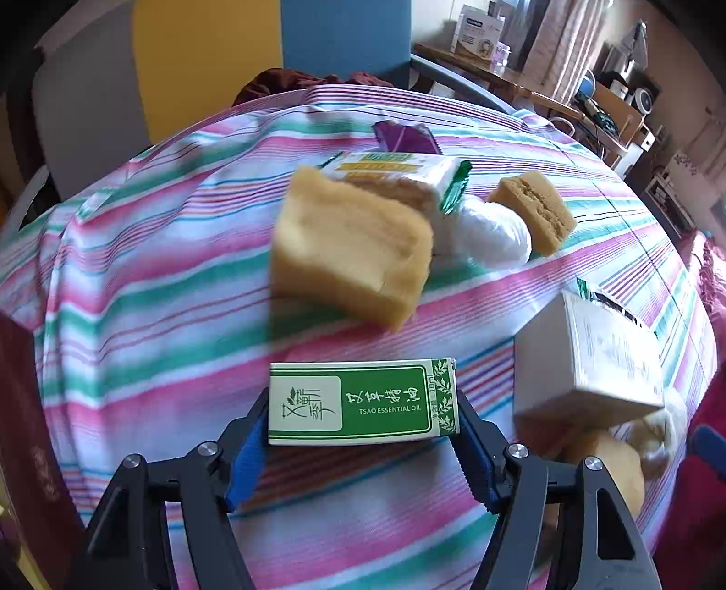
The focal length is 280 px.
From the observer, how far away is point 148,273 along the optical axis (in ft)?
0.465

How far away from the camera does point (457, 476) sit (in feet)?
0.354

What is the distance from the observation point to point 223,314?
138 mm

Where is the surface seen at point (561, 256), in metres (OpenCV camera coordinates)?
(0.174, -0.037, 0.201)

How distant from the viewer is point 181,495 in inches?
1.92

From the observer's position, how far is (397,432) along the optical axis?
89mm

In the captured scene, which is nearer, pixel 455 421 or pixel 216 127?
pixel 455 421

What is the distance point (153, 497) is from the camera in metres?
0.051

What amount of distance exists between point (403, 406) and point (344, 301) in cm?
5.7

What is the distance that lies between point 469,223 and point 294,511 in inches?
6.74

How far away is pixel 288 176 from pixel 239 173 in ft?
0.129

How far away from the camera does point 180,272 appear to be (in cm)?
14.7

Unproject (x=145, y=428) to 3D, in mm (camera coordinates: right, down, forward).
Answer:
(-110, 65, 98)

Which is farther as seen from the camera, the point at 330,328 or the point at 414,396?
the point at 330,328

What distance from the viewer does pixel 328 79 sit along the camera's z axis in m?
0.398

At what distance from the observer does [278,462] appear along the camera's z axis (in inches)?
4.09

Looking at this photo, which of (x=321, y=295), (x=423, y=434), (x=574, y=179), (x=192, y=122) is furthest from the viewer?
(x=192, y=122)

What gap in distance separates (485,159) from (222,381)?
1.033 ft

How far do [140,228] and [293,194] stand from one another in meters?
0.151

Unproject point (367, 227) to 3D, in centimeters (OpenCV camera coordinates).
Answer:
(0.2, -3.1, 12.7)

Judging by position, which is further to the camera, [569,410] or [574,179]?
[574,179]

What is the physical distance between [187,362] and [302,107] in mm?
239

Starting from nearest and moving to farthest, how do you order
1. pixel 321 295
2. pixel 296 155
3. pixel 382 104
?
pixel 321 295 < pixel 296 155 < pixel 382 104
